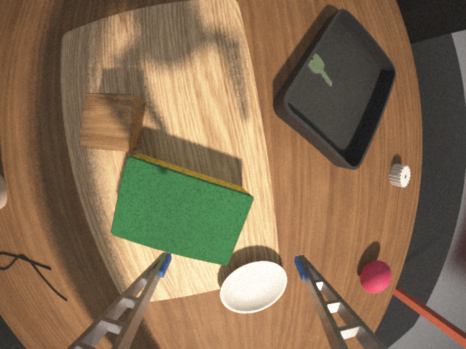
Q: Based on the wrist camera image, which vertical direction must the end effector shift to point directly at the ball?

Down.

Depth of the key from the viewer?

203 mm.

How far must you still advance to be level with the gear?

143 mm.

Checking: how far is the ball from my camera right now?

240 mm.

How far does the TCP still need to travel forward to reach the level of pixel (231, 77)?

109 mm.

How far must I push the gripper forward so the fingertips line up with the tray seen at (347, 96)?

140 mm.

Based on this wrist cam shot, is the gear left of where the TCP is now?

Nope.

